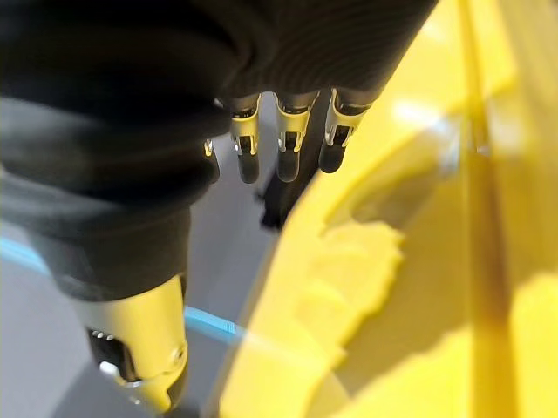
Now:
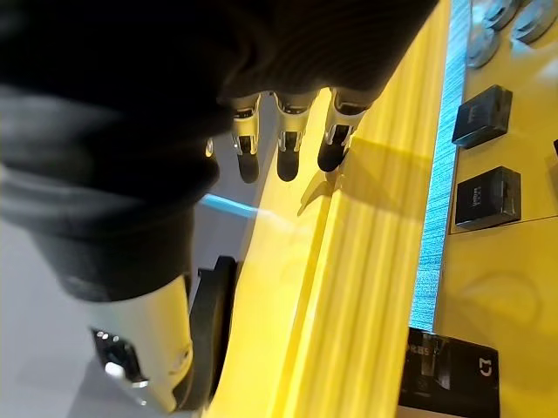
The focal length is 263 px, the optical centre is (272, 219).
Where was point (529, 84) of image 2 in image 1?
out of view
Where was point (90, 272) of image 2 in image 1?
on the gripper
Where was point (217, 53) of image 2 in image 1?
on the gripper
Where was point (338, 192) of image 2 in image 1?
moved
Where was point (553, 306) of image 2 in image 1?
out of view
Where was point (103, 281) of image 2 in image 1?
on the gripper
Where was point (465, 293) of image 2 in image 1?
out of view
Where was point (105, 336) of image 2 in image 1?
on the gripper
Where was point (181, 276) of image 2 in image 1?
on the gripper
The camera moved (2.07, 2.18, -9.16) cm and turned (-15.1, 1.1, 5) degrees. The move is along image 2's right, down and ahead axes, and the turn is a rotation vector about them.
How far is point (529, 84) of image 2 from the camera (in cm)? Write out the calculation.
In image 1: out of view, so can't triangulate
Depth ≈ 44.1 cm
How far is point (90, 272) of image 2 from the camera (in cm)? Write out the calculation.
In image 1: it moves with the camera, so can't triangulate
Depth ≈ 6.0 cm
